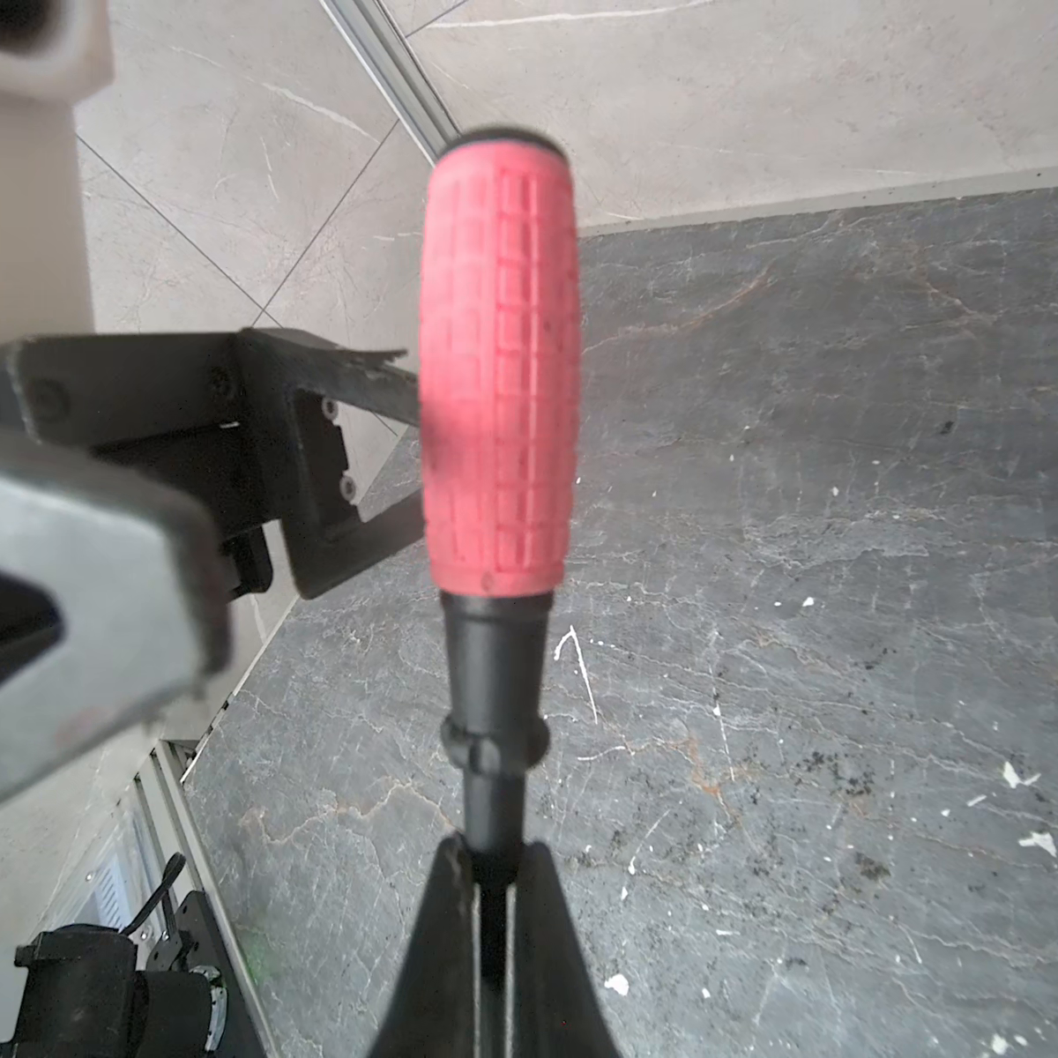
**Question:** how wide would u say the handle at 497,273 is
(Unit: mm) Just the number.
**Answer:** 20

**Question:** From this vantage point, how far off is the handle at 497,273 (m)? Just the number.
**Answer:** 0.071

